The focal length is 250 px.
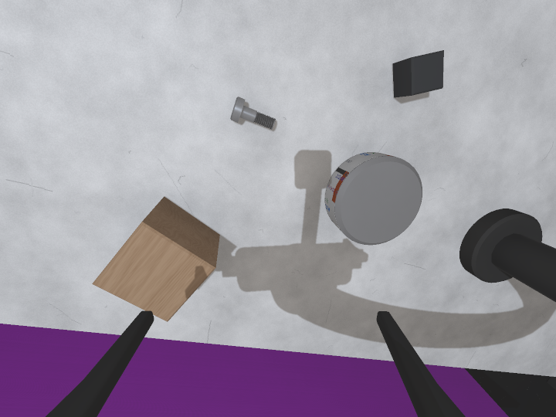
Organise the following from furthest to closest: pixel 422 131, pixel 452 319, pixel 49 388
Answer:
pixel 49 388 → pixel 452 319 → pixel 422 131

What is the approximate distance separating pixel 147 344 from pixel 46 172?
1.736 ft

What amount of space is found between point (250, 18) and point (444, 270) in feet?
1.11

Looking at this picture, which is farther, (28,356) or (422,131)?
(28,356)

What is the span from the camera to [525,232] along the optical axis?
0.940 ft

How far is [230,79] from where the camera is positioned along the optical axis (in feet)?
0.68

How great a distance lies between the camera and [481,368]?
0.39 metres

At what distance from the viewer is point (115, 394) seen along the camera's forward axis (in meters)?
0.48

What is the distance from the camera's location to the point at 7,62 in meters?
0.18

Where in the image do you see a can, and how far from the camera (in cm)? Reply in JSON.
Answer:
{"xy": [373, 197], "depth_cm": 22.4}

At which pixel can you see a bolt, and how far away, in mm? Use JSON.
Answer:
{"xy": [250, 114], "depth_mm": 204}

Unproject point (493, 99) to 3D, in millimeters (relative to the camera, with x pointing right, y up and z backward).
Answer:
(210, 106, -248)

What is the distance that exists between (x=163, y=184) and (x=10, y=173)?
0.12m

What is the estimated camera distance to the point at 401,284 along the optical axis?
0.31 metres

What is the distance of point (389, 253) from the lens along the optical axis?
291 millimetres

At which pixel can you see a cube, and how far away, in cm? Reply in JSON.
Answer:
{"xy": [162, 261], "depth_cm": 18.4}

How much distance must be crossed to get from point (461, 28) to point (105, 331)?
1.464 feet

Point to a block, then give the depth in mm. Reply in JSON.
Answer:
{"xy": [418, 74], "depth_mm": 202}

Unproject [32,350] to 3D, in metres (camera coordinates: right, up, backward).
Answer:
(-0.489, -0.283, -0.507)

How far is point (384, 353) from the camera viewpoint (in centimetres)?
34.7

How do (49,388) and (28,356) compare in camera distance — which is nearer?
(49,388)
